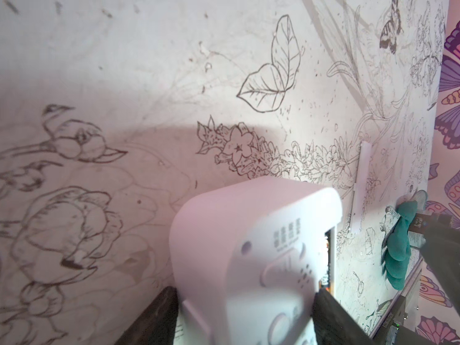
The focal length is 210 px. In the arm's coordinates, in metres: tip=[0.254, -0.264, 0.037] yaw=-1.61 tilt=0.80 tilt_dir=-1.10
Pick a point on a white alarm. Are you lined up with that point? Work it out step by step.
White alarm: pixel (253, 232)
Where the gripper would land if it went straight down: (246, 299)
Offset right in the image ~ -0.015 m, after correcting for the viewing angle (in raw pixels, the point is right of the landing spot)
Offset up in the image ~ 0.038 m
Image right, in the arm's axes = (cos(yaw), sin(yaw)) = (cos(-1.61), sin(-1.61)) = (-0.039, -0.999)
Image up, in the arm's axes = (-sin(yaw), cos(yaw)) = (0.999, -0.039)
Move = offset right * image right + offset up * image up = -0.015 * (-0.039, -0.999) + 0.038 * (0.999, -0.039) = (0.039, 0.014) m
New position = tip + move = (0.254, -0.264) + (0.039, 0.014) = (0.293, -0.250) m
Length of the move = sqrt(0.039**2 + 0.014**2) = 0.041 m
Lined up (within 0.02 m)? 0.041 >= 0.02, so no
